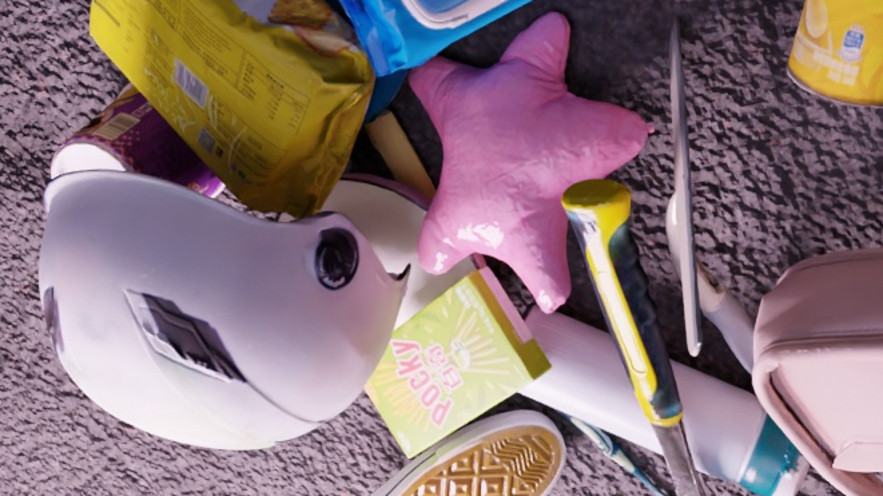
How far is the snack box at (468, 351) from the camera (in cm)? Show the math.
Edge pixels: (375, 407), (519, 316)
Physical size ≈ 12.2 cm
Size in the image = √((519 - 375)² + (407 - 316)²) = 170 px
Focal length ≈ 1230 px
Depth = focal length · physical size / size in the image = 1230 · 12.2 / 170 = 88.3 cm
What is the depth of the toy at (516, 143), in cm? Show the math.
Edge pixels: (550, 12), (548, 312)
Physical size ≈ 19.7 cm
Size in the image = √((550 - 548)² + (312 - 12)²) = 300 px
Depth = focal length · physical size / size in the image = 1230 · 19.7 / 300 = 80.8 cm
